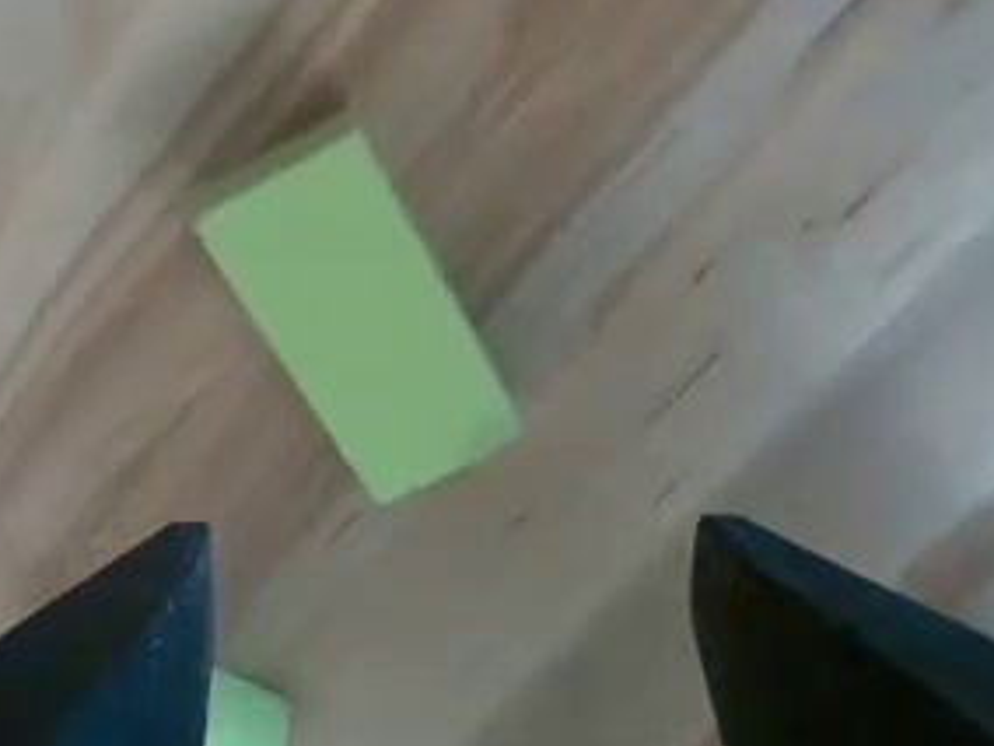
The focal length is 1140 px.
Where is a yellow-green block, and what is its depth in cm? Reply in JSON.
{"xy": [309, 232], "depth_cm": 17.6}
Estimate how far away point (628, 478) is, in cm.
22.0
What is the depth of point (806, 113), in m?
0.19
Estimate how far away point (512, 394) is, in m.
0.21
